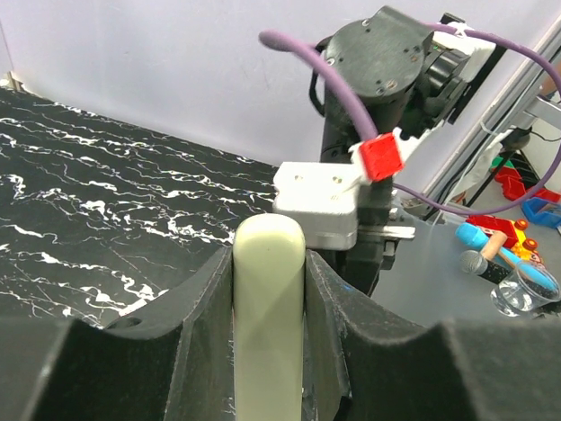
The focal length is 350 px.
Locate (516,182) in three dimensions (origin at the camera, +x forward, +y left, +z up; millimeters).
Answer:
(2542, -1697, 203)

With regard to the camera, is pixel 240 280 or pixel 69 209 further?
pixel 69 209

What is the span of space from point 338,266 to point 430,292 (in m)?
0.528

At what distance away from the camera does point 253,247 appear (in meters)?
0.127

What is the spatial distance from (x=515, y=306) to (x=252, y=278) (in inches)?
30.15

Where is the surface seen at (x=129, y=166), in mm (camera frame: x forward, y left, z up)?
(708, 306, 88)

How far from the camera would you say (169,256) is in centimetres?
58.9

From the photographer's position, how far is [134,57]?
0.731m

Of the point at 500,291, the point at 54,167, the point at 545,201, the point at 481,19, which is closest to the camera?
the point at 481,19

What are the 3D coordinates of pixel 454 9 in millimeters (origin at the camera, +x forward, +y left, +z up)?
(582, -286, 330)

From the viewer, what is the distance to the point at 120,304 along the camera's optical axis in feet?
1.672

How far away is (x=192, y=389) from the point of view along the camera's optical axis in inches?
2.74

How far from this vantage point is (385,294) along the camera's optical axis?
2.153ft

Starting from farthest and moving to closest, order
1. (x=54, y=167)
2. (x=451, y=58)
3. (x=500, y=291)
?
(x=500, y=291), (x=54, y=167), (x=451, y=58)

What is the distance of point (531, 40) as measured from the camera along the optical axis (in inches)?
23.36

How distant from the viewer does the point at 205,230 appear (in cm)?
64.7

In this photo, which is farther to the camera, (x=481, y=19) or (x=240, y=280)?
(x=481, y=19)

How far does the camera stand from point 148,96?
78.5 centimetres

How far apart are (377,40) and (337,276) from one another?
0.163 metres

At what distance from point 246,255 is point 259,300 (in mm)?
19

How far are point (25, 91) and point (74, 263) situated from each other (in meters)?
0.552

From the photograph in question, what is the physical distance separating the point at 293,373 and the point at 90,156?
2.292 feet

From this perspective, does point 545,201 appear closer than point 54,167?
No
